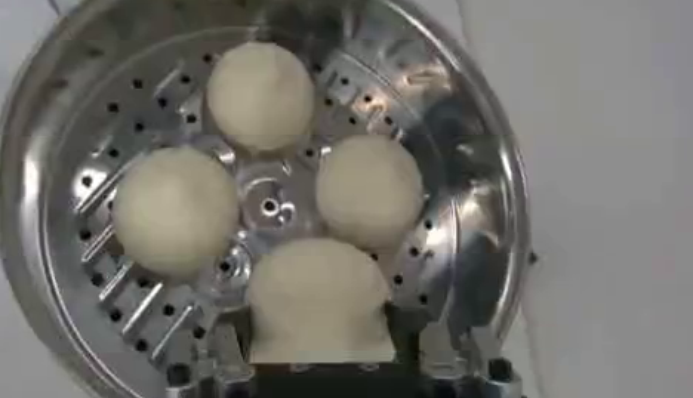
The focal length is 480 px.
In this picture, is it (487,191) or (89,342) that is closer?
(89,342)

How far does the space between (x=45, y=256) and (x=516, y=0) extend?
0.608 m

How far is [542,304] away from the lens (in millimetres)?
513

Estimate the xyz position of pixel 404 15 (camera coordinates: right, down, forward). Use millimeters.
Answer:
(37, -120, 321)

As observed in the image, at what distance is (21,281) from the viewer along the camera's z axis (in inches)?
8.01

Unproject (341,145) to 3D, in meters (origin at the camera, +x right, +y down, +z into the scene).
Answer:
(-0.005, -0.036, 0.326)

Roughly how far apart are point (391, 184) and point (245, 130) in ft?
0.325

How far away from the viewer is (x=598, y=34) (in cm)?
66.0

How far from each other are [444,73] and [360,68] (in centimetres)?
7.1

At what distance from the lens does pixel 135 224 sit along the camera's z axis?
252mm

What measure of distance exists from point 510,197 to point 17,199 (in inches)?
10.62

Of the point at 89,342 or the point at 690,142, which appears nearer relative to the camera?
the point at 89,342

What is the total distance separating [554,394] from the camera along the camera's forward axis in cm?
48.9

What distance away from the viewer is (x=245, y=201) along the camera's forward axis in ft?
1.039

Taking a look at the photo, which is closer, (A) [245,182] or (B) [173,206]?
(B) [173,206]

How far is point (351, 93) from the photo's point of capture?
0.366 metres

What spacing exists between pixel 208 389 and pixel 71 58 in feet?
0.743

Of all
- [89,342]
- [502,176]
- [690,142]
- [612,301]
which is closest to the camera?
[89,342]

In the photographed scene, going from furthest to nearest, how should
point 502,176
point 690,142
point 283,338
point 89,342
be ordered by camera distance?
point 690,142
point 502,176
point 89,342
point 283,338

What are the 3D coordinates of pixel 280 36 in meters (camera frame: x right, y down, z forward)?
(-0.051, -0.123, 0.363)

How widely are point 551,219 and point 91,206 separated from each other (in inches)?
17.95

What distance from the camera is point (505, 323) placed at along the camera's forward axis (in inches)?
10.62

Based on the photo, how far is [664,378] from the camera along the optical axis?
1.717 ft
